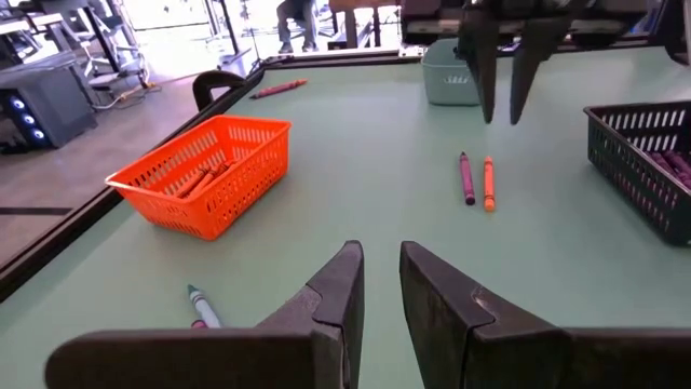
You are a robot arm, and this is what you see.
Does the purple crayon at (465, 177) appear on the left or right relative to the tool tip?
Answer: Right.
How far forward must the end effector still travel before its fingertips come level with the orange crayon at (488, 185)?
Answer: 23.7 centimeters.
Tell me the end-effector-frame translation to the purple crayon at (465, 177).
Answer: Right by 11.2 centimeters, down by 5.0 centimeters, forward by 25.6 centimeters.
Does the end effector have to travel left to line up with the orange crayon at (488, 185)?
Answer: No.
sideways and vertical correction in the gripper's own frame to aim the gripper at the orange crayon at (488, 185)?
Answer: Right by 12.9 centimeters, down by 5.3 centimeters.
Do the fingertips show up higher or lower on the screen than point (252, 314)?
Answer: Higher.
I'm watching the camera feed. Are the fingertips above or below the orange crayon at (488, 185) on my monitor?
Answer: Below.
